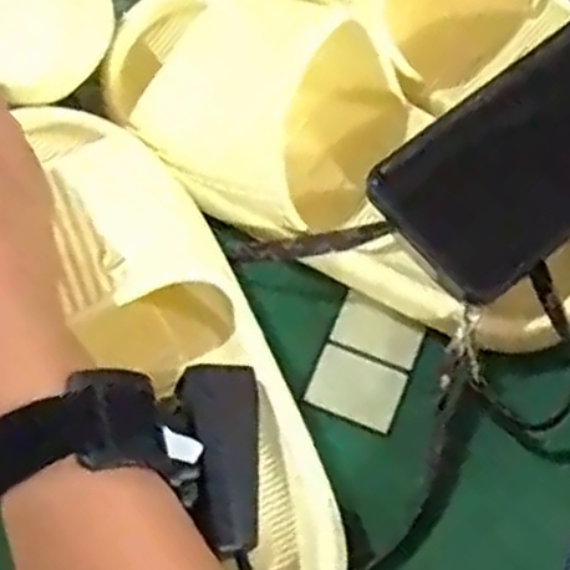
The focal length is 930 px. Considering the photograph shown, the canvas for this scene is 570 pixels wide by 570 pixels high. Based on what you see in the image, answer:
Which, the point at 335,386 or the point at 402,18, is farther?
the point at 402,18

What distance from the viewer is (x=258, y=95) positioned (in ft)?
1.36

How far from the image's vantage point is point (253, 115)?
1.366ft

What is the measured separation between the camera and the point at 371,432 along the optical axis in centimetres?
40.7

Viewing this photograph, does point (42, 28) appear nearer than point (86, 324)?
No

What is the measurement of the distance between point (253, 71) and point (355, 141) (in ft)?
0.20

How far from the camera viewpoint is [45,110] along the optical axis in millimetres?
433

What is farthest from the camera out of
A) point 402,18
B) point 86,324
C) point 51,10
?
point 402,18

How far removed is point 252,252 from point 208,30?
0.11 meters

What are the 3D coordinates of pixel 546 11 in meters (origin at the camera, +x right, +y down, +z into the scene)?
(0.131, -0.137, 0.470)

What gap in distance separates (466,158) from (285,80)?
3.46 inches

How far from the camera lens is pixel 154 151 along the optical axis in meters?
0.43

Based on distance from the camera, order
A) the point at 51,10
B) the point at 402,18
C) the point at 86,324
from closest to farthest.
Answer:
the point at 86,324, the point at 51,10, the point at 402,18

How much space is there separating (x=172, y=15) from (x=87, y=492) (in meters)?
0.27

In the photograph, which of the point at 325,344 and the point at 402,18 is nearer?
the point at 325,344

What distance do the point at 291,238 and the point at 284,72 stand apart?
74mm

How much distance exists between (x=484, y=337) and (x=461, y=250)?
0.04 metres

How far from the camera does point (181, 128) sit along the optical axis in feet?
1.42

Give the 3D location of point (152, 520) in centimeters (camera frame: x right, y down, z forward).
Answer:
(-4.3, 7.7, 30.5)

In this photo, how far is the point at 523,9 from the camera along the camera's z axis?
472mm

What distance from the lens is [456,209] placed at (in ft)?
1.38

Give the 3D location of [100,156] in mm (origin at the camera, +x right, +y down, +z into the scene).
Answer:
(-83, -58, 414)

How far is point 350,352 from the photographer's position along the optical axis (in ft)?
1.38
